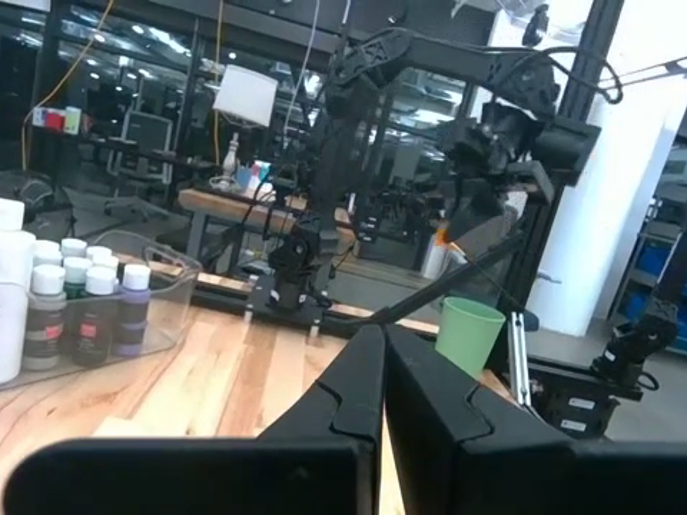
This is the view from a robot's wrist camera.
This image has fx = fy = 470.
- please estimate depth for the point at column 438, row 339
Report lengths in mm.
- ~669 mm
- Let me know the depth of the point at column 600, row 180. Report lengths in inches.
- ~144.4 in
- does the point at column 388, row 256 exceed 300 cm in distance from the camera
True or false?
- True
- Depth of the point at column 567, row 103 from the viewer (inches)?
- ~28.7 in
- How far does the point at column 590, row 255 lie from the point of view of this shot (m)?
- ~3.731 m
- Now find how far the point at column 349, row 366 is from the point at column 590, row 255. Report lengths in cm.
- ~416.7 cm
